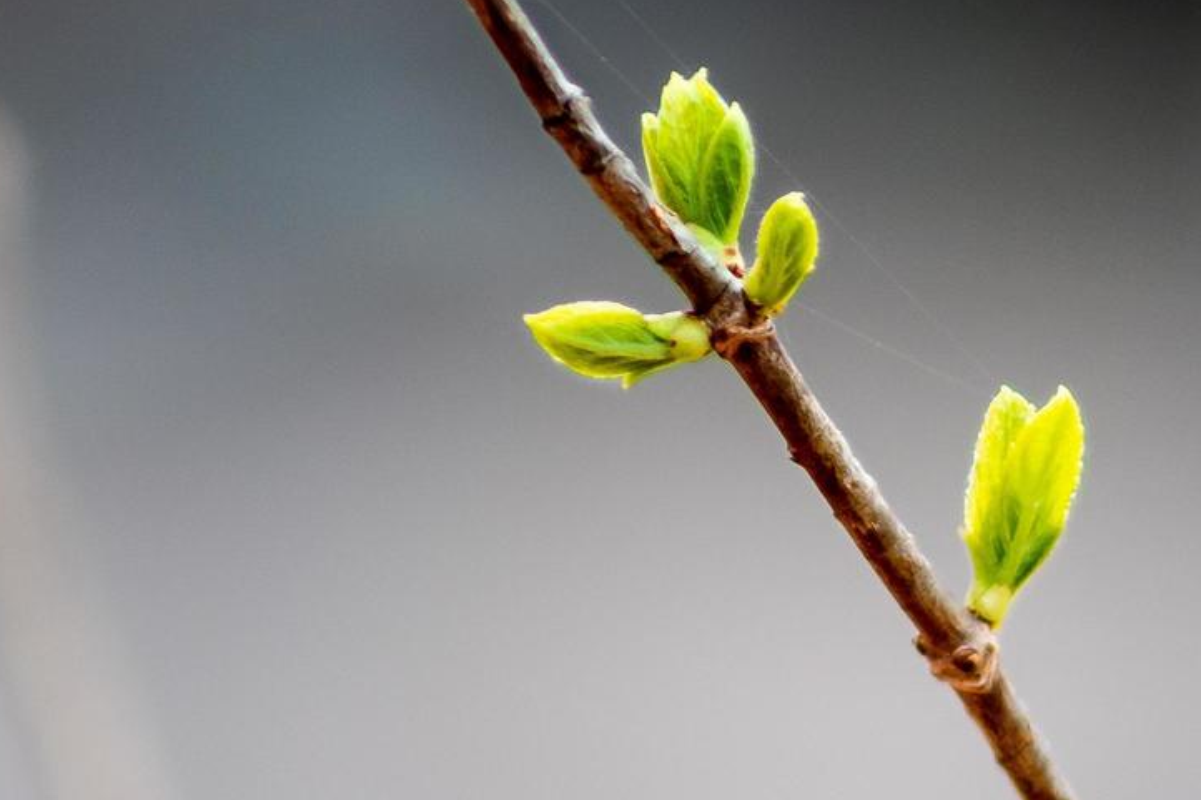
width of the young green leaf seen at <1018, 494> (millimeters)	7
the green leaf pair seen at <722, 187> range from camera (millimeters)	153
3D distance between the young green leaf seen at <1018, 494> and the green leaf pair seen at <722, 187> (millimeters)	28
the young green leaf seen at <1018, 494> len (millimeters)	16
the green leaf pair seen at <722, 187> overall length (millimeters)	15
